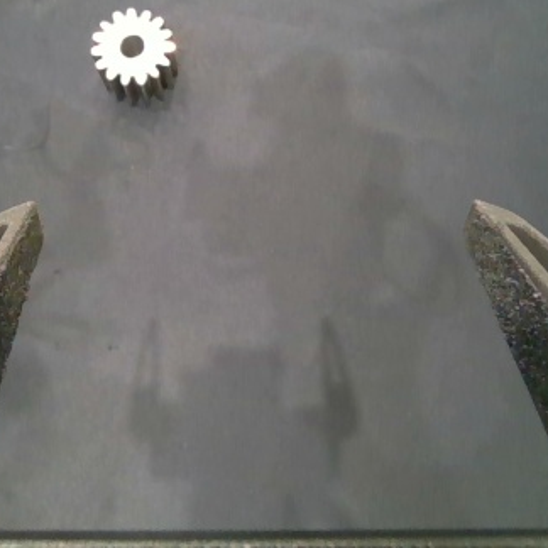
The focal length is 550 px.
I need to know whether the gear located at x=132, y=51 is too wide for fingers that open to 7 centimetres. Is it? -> no
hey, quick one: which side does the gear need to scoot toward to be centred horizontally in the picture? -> right
